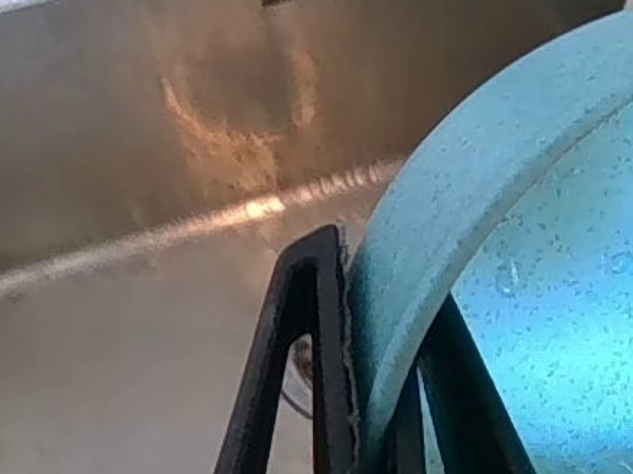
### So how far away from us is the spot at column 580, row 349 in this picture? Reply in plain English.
Seen from the camera, the spot at column 580, row 349 lies at a depth of 15.8 cm.

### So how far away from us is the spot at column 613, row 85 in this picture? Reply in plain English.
Seen from the camera, the spot at column 613, row 85 lies at a depth of 9.3 cm.

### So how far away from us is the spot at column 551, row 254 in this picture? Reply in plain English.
Seen from the camera, the spot at column 551, row 254 lies at a depth of 15.2 cm.

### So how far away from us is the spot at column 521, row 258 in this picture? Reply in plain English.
Seen from the camera, the spot at column 521, row 258 lies at a depth of 15.1 cm.

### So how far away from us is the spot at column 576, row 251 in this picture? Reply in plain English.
Seen from the camera, the spot at column 576, row 251 lies at a depth of 15.3 cm.

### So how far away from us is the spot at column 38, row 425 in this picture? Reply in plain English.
Seen from the camera, the spot at column 38, row 425 lies at a depth of 50.8 cm.

